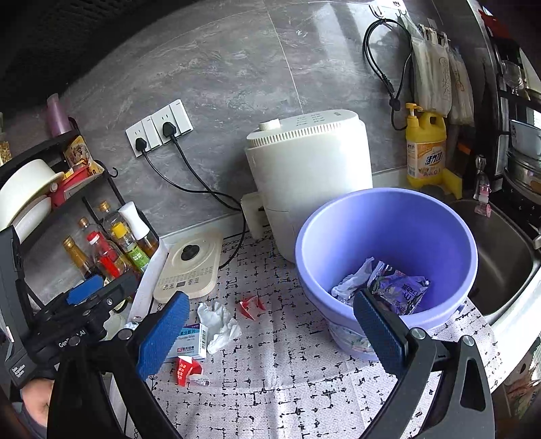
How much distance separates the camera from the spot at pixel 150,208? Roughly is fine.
538 mm

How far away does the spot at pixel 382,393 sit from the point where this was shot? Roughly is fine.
176 mm

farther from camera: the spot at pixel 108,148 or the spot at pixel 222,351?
the spot at pixel 108,148

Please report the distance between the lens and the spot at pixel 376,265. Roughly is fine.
293 mm

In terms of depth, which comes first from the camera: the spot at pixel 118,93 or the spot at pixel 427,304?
the spot at pixel 427,304

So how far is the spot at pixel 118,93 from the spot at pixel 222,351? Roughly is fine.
641 mm

